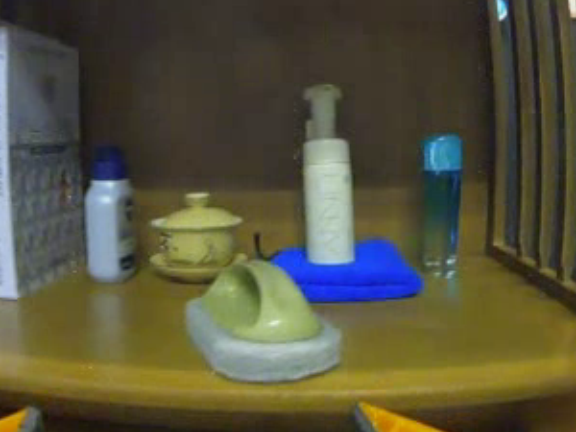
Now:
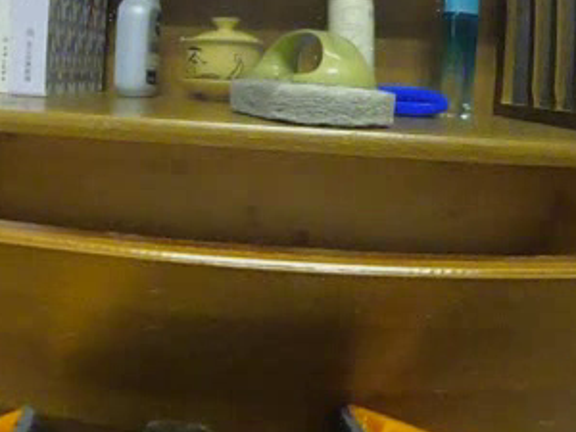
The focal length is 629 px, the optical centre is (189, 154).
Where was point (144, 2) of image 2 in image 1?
[112, 190]
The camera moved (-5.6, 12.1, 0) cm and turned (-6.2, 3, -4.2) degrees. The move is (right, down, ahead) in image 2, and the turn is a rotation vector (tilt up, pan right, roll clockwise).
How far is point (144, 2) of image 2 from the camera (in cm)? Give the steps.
Match in image 1: (112, 190)
Lens distortion: too large to triangulate
Depth by eye ≈ 53.7 cm
